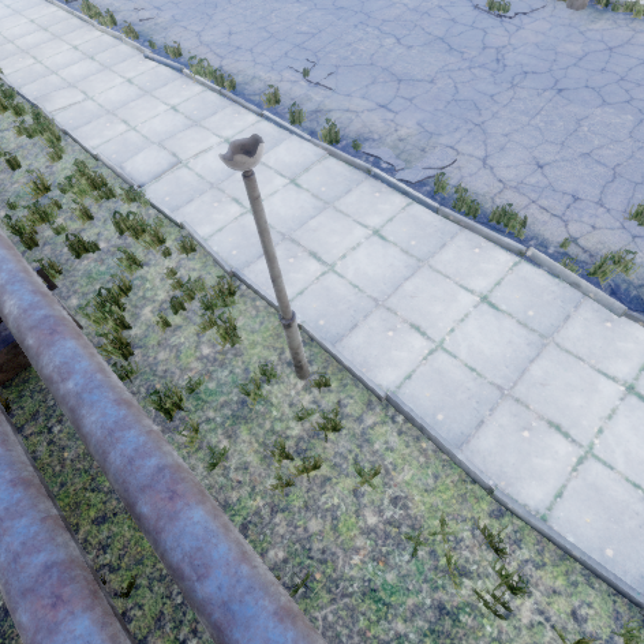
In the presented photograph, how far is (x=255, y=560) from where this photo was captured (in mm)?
3531

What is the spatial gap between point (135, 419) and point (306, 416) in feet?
6.27

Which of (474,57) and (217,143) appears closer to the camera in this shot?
(217,143)

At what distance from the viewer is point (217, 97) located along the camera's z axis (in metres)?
9.72

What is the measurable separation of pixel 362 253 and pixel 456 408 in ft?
9.07

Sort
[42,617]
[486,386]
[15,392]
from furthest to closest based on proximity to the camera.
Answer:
[15,392] > [486,386] > [42,617]

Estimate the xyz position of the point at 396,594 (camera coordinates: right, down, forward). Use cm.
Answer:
(72, 259, 425)

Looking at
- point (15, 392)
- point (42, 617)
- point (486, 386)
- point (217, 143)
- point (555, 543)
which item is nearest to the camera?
point (42, 617)

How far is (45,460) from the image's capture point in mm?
5334

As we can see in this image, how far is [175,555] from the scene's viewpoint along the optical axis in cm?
347

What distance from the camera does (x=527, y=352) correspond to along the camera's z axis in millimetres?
5516

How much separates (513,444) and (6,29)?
17.5 m

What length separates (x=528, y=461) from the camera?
479 centimetres

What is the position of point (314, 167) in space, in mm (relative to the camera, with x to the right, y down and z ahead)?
(-128, -2888, 8006)

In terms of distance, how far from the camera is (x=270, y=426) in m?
5.30

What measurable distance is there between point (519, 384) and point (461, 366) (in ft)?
2.28

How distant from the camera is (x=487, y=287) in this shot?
6134 millimetres

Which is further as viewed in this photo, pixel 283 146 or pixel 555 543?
pixel 283 146

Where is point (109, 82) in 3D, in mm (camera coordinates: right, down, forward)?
(-5159, -5859, 10549)

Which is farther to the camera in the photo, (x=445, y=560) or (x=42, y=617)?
(x=445, y=560)

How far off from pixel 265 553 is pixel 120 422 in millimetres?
1974

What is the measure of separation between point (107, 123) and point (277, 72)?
4.01m

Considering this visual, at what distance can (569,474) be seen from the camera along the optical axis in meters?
4.68
